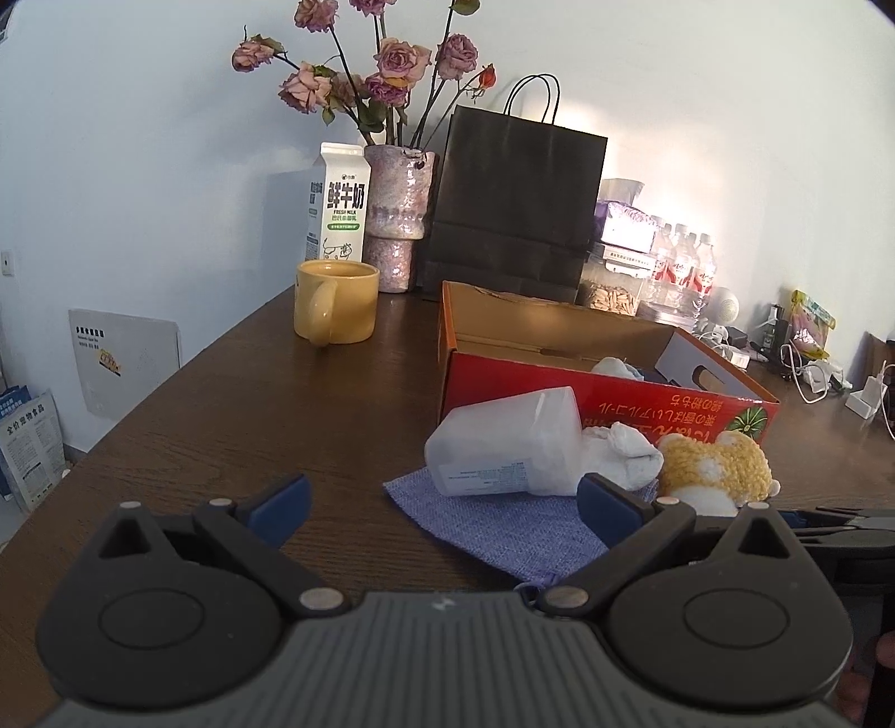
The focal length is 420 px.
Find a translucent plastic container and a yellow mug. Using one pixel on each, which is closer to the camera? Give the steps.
Translucent plastic container: at (520, 443), depth ≈ 21.0 cm
Yellow mug: at (337, 294), depth ≈ 41.6 cm
Comparison: 21.0 < 41.6
Closer: translucent plastic container
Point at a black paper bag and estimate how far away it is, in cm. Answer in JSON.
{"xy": [520, 183], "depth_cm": 60.5}
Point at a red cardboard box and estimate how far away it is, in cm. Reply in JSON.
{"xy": [502, 345], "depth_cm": 51.6}
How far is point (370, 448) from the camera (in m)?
0.29
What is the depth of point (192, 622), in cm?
4.6
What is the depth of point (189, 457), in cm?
23.9
